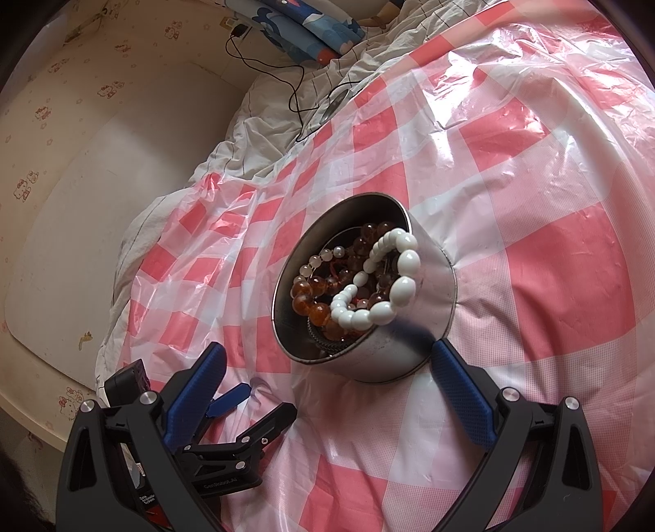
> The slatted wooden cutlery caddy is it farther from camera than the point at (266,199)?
not in frame
